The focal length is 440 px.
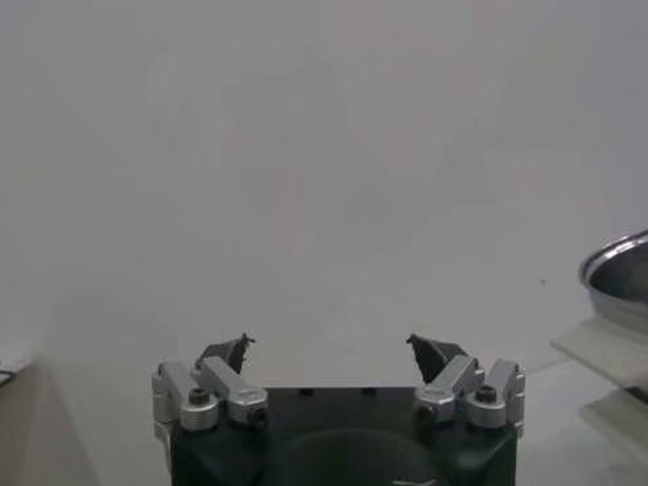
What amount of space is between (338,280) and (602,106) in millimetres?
456

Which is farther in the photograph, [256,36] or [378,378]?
[378,378]

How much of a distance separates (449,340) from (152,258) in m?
0.451

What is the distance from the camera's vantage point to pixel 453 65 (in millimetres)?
610

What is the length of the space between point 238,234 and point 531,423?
46.0 centimetres

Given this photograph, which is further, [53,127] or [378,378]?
[378,378]

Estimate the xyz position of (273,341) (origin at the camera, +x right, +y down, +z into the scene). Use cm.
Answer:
(-7.4, 14.4, 63.5)

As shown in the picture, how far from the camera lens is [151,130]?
22.80 inches

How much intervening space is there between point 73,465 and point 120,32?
0.628m

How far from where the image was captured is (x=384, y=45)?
59.7 centimetres

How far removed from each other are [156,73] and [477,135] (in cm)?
45.1

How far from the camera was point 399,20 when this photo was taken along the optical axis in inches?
23.42

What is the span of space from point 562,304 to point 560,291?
21 mm

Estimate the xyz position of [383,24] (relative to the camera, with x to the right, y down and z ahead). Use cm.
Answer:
(8.0, -29.7, 59.3)

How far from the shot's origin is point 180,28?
0.566 meters

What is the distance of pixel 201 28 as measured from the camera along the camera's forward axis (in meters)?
0.569

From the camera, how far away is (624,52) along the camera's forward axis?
63.0cm

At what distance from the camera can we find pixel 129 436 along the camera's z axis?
636 mm

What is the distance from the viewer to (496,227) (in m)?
0.645

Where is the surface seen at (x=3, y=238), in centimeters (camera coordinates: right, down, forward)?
(-44.6, -0.6, 58.0)
